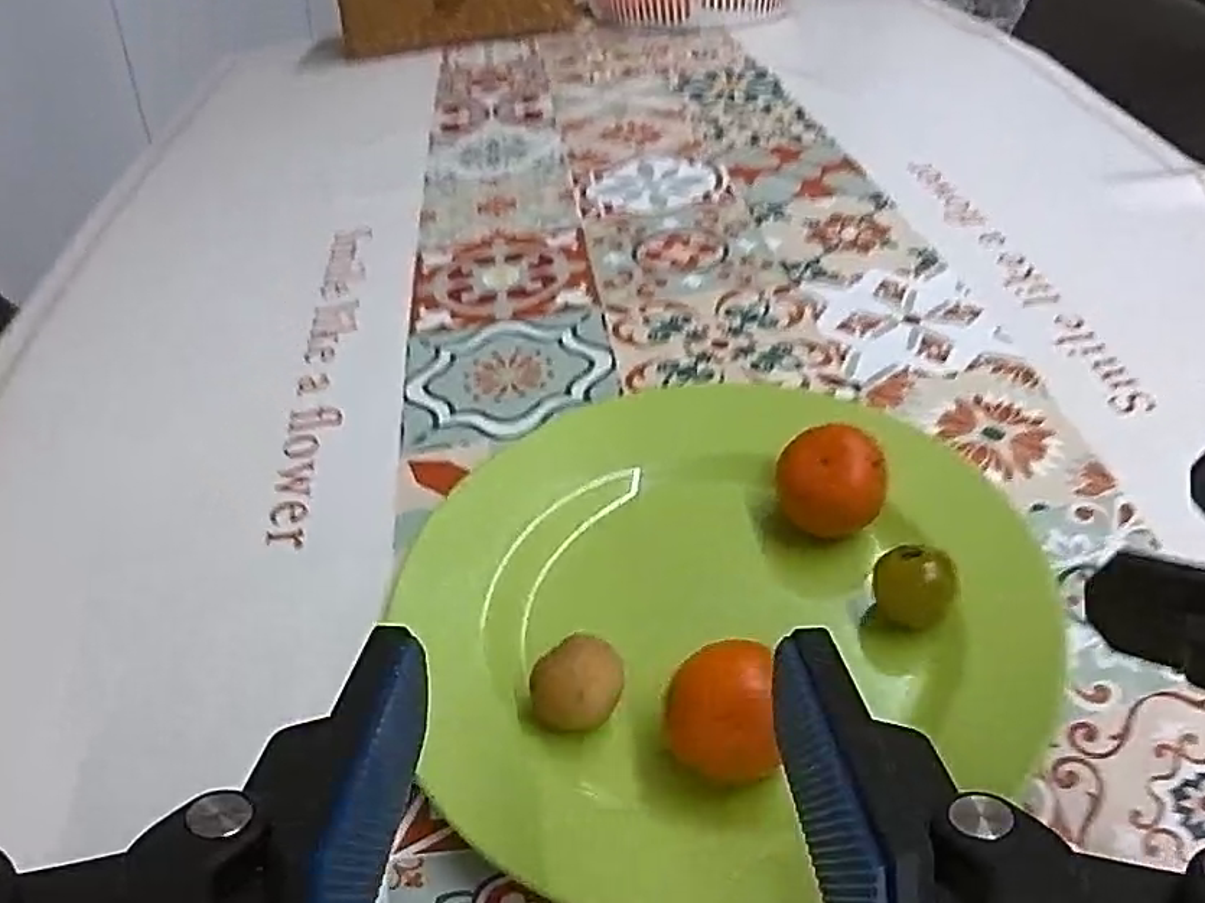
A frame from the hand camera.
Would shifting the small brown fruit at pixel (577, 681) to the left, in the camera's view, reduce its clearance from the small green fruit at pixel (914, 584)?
no
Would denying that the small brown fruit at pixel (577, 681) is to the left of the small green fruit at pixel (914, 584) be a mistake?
yes
